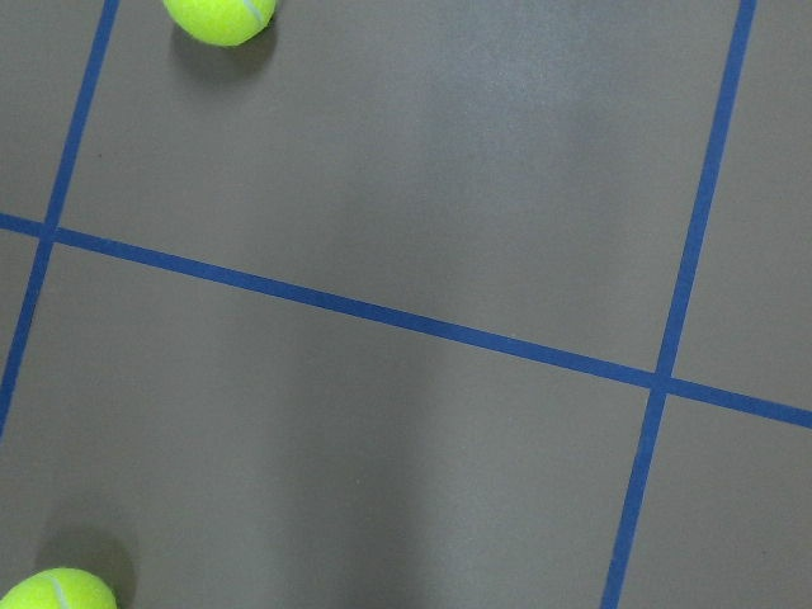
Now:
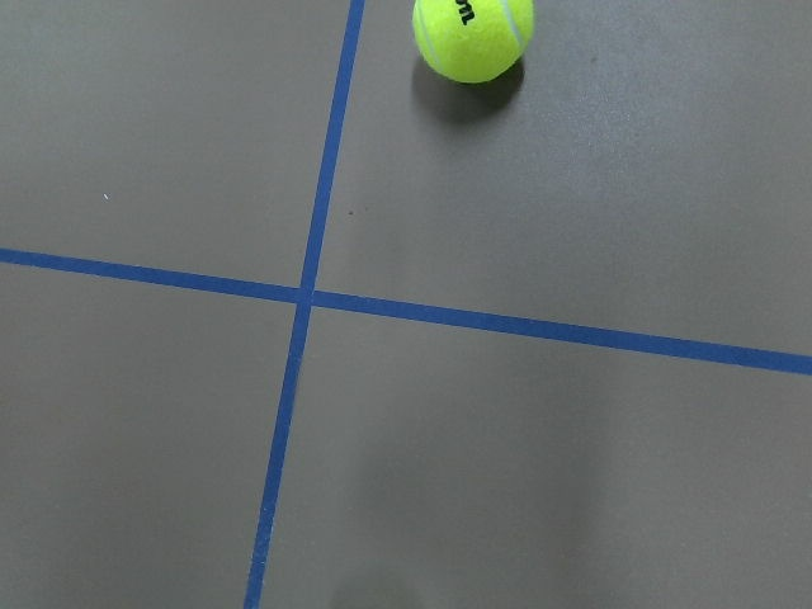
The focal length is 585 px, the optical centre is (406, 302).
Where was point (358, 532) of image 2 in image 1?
[79, 455]
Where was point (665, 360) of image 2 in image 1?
[364, 321]
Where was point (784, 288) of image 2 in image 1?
[469, 268]
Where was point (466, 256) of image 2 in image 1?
[203, 210]
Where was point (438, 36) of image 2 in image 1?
out of view
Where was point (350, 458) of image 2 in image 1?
[78, 388]
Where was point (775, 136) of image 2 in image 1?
[481, 133]
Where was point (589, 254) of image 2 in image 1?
[313, 220]
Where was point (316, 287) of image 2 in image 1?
[60, 224]
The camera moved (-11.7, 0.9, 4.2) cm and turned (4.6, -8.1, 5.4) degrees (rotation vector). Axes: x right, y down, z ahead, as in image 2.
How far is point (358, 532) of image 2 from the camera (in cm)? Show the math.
Same point in image 1: (79, 455)
Lens distortion: small
With the camera's turn undone = (79, 455) rotated by (-4.6, 8.1, -5.4) degrees = (190, 520)
Parallax in x = 190 - 358 = -168 px
Pixels from centre = 190 - 406 = -216 px
Depth = (focal length * move right - pixels from centre * move ahead) / parallax = (585 * (-11.7) - (-216) * 4.2) / (-168) = (-6844.5 - (-907.2)) / (-168) = -5937.3 / (-168) = 35.3 cm
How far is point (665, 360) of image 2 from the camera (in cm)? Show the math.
Same point in image 1: (364, 321)
Lens distortion: small
With the camera's turn undone = (364, 321) rotated by (-4.6, 8.1, -5.4) degrees = (451, 368)
Parallax in x = 451 - 665 = -214 px
Pixels from centre = 451 - 406 = 45 px
Depth = (focal length * move right - pixels from centre * move ahead) / parallax = (585 * (-11.7) - 45 * 4.2) / (-214) = (-6844.5 - 189) / (-214) = -7033.5 / (-214) = 32.9 cm
